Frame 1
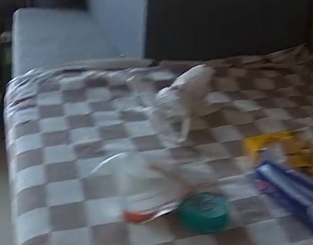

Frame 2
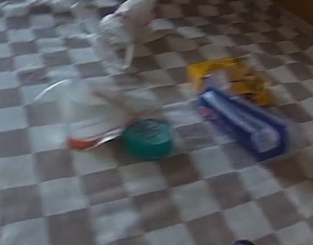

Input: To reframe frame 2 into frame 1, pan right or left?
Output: left
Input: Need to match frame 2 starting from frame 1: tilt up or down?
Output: down
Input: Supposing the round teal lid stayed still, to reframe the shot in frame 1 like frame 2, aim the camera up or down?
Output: down
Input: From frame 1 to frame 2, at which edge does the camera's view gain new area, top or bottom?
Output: bottom
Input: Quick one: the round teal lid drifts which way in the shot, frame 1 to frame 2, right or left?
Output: left
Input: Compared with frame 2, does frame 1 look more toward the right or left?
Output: left
